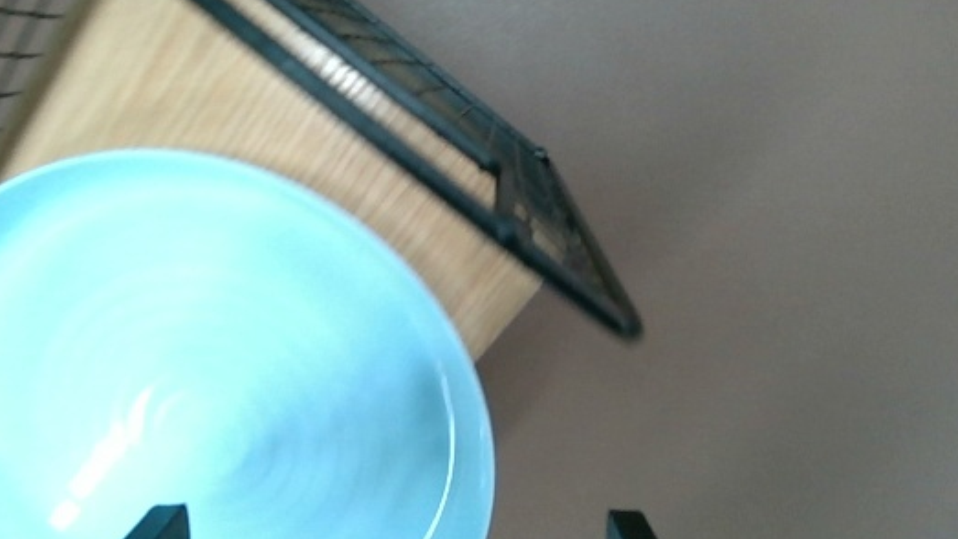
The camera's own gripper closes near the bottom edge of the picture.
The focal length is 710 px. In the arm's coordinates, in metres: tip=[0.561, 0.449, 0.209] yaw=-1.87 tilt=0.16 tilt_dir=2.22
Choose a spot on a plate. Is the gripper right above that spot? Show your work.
Plate: at (211, 415)
Spot straight below the gripper: (428, 431)
Error right in the picture ≈ -0.067 m
Error up in the picture ≈ 0.003 m
Picture right, in the arm's axes = (cos(yaw), sin(yaw)) = (cos(-1.87), sin(-1.87)) = (-0.295, -0.956)
Picture up, in the arm's axes = (-sin(yaw), cos(yaw)) = (0.956, -0.295)
Move = error right · picture right + error up · picture up = -0.067 · (-0.295, -0.956) + 0.003 · (0.956, -0.295) = (0.023, 0.063) m
Target = tip + move = (0.561, 0.449) + (0.023, 0.063) = (0.584, 0.512) m
Distance to move = √(0.023² + 0.063²) = 0.067 m
Lined up (within 0.02 m)? 0.067 ≥ 0.02, so no
